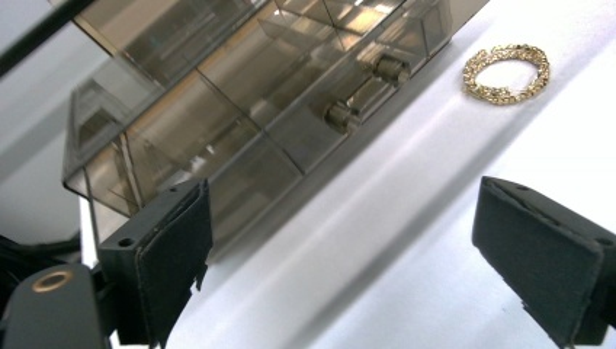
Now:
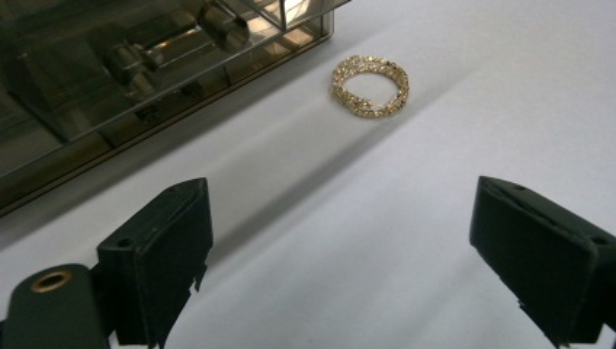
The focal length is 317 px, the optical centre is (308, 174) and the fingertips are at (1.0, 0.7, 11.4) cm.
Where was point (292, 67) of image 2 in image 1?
[421, 78]
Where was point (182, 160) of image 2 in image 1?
[349, 177]
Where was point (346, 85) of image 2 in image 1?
[478, 80]
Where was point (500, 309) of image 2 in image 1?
out of view
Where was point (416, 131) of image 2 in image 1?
[568, 104]
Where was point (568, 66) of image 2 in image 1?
out of view
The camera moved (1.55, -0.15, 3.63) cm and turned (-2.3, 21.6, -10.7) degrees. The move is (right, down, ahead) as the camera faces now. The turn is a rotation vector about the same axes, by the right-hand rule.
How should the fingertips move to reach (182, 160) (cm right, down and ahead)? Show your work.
Same point in image 1: (349, 177)
Lens distortion: small
Corrected for the turn = (349, 177) rotated by (2.3, -21.6, 10.7) degrees = (228, 160)
Shift in x = 228 - 182 = 46 px
Pixels from centre = 228 - 308 = -80 px
Depth = (focal length * move right - pixels from centre * move ahead) / shift = (317 * 1.55 - (-80) * 3.63) / 46 = (491.35 - (-290.4)) / 46 = 781.75 / 46 = 17.0 cm
Right of the camera = (x - centre x) * depth / focal length = (182 - 308) * 17.0 / 317 = -6.8 cm
Down from the camera = (y - centre y) * depth / focal length = (160 - 174) * 17.0 / 317 = -0.8 cm
Offset = (right, down, depth) - fingertips = (-6.8, -0.8, 17.0) - (1.0, 0.7, 11.4) = (-7.8, -1.5, 5.6) cm
If I closed now, would that point be between the fingertips? no
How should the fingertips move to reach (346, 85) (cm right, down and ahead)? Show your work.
Same point in image 1: (478, 80)
Lens distortion: small, but the shift is too small to rely on once the turn is undone
Depth ≈ 19.0 cm
Right of the camera = (x - centre x) * depth / focal length = (346 - 308) * 19.0 / 317 = 2.3 cm
Down from the camera = (y - centre y) * depth / focal length = (85 - 174) * 19.0 / 317 = -5.3 cm
Offset = (right, down, depth) - fingertips = (2.3, -5.3, 19.0) - (1.0, 0.7, 11.4) = (1.3, -6.0, 7.6) cm
If I closed now, would that point be between the fingertips? no
